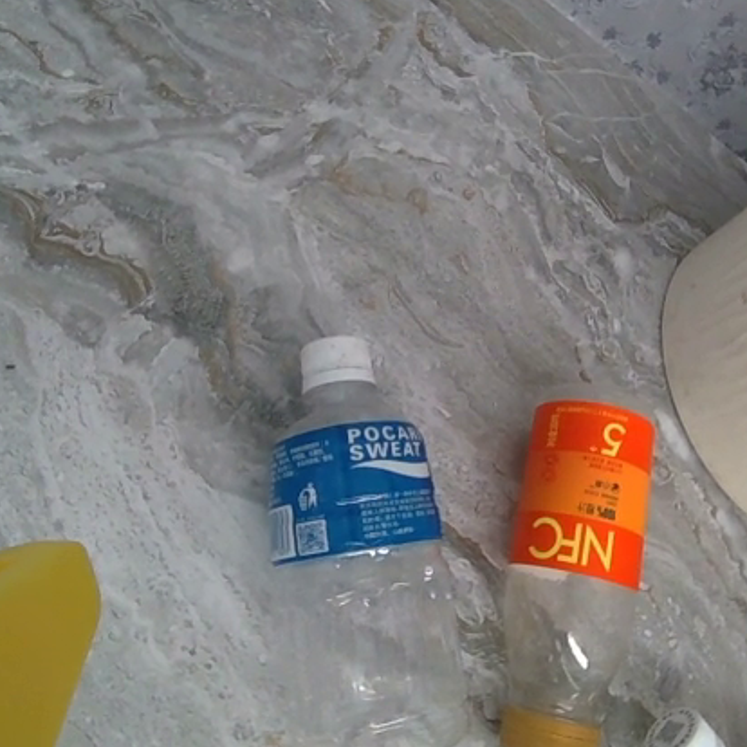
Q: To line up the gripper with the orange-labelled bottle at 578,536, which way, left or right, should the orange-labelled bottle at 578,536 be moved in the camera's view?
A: left
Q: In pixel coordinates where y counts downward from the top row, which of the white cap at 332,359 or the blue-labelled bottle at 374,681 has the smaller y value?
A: the white cap
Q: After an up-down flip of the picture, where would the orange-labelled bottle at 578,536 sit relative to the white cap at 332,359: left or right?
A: right
